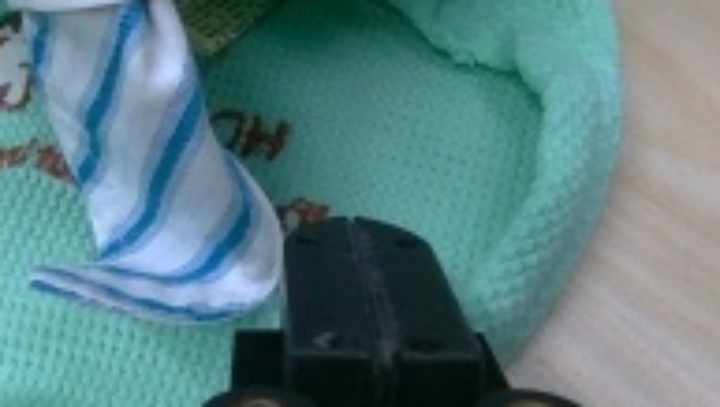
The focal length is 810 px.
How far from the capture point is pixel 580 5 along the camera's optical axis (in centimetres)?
15.3

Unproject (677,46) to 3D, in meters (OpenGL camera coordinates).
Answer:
(0.060, 0.030, -0.163)

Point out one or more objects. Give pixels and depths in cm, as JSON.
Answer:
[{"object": "striped garment", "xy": [132, 128], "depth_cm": 11.7}]

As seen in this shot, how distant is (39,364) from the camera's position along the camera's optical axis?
12.9 cm

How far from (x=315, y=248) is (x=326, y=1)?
0.280 ft

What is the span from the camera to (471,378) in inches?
2.81

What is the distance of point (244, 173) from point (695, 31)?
0.322ft

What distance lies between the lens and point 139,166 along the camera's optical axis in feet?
0.384

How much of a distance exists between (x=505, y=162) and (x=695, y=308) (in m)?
0.038

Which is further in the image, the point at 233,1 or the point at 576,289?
the point at 233,1

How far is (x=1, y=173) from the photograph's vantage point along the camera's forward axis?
146mm

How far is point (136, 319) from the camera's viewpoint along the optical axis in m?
0.120

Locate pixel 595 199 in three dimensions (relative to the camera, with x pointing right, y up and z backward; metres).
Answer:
(0.039, 0.001, -0.141)

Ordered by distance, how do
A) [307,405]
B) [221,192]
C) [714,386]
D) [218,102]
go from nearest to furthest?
[307,405], [221,192], [714,386], [218,102]

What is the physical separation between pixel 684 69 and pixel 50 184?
0.395 ft

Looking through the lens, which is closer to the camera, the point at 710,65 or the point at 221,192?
the point at 221,192

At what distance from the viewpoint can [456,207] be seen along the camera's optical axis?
0.142 metres

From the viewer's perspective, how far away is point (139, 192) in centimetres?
11.5
